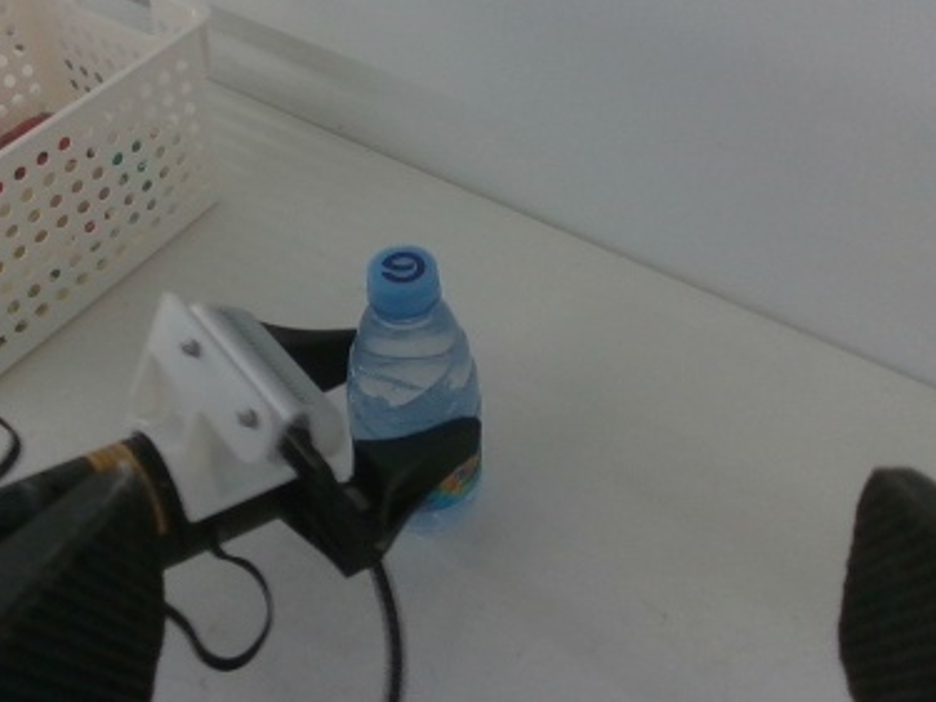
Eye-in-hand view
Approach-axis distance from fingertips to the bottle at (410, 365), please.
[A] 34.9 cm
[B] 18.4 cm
[A] 34.9 cm
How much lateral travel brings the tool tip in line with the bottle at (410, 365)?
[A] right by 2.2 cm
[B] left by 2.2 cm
[B] left by 2.2 cm
